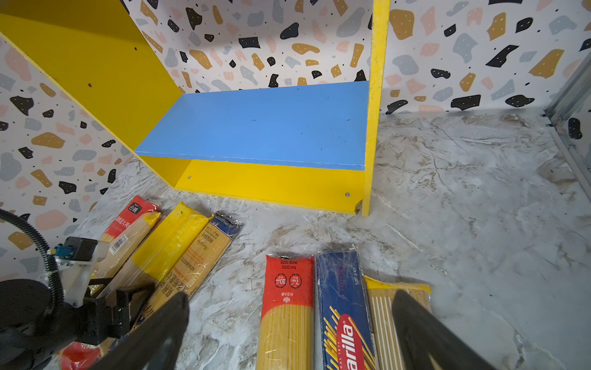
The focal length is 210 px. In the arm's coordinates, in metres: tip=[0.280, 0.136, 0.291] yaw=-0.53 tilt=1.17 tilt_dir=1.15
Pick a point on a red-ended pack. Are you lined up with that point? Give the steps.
Red-ended pack: pixel (286, 341)
Going straight down, the gripper lands at: (333, 341)
Gap right in the picture ≈ -0.067 m
Gap up in the picture ≈ 0.002 m
Picture right, in the arm's axes = (cos(yaw), sin(yaw)) = (cos(-0.53), sin(-0.53)) = (0.863, -0.506)
Picture up, in the arm's axes = (-sin(yaw), cos(yaw)) = (0.506, 0.863)
Move = gap right × picture right + gap up × picture up = -0.067 × (0.863, -0.506) + 0.002 × (0.506, 0.863) = (-0.057, 0.036) m
Target = tip + move = (0.280, 0.136) + (-0.057, 0.036) = (0.223, 0.172) m
Length of the move = √((-0.057)² + 0.036²) = 0.067 m
Lined up (within 0.02 m)? 0.067 ≥ 0.02, so no
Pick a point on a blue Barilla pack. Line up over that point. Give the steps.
Blue Barilla pack: pixel (345, 319)
Going straight down, the gripper lands at: (333, 341)
Gap right in the picture ≈ 0.020 m
Gap up in the picture ≈ 0.022 m
Picture right, in the arm's axes = (cos(yaw), sin(yaw)) = (cos(-0.53), sin(-0.53)) = (0.863, -0.506)
Picture up, in the arm's axes = (-sin(yaw), cos(yaw)) = (0.506, 0.863)
Move = gap right × picture right + gap up × picture up = 0.020 × (0.863, -0.506) + 0.022 × (0.506, 0.863) = (0.028, 0.009) m
Target = tip + move = (0.280, 0.136) + (0.028, 0.009) = (0.308, 0.145) m
Length of the move = √(0.028² + 0.009²) = 0.029 m
Lined up before the move (within 0.02 m)? 0.029 ≥ 0.02, so no
